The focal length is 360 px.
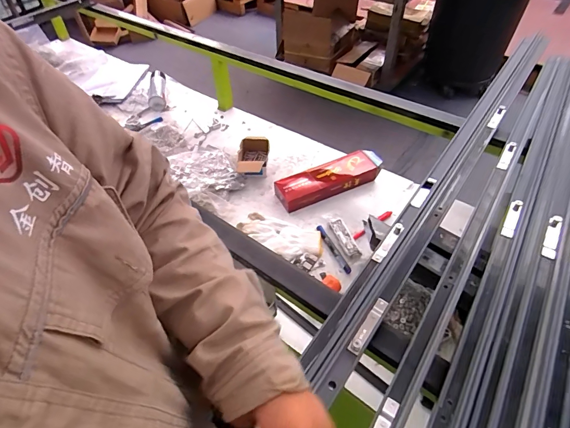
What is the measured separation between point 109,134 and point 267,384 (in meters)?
0.237

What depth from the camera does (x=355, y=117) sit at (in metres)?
2.200

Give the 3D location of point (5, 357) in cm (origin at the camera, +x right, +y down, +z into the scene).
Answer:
(-13.3, 6.8, 17.0)

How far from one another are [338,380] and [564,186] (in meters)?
0.490

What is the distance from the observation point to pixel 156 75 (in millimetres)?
1403

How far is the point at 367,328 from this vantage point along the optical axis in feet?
1.615

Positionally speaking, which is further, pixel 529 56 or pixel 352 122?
pixel 352 122

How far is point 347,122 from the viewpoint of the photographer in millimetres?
2267

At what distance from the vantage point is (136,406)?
242mm

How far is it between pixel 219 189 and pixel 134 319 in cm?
76.6

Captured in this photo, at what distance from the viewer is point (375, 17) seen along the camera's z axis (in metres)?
2.497

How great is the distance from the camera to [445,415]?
426 mm

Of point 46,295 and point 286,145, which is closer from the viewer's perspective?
point 46,295

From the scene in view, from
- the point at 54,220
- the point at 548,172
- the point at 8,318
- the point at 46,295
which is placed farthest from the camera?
the point at 548,172

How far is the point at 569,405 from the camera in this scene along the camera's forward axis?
409 millimetres

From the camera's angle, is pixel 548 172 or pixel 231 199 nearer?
pixel 548 172

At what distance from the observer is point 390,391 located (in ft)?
1.445

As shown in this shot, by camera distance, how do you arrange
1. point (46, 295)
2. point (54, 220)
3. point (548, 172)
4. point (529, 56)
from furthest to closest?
point (529, 56) → point (548, 172) → point (54, 220) → point (46, 295)

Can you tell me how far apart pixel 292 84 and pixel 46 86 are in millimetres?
895

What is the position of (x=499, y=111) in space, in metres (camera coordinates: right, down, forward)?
(0.465, -0.223, 0.802)

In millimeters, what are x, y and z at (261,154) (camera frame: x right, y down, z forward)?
(-75, -189, 1129)

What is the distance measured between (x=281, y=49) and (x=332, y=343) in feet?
7.636

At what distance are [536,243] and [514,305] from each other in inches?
4.60
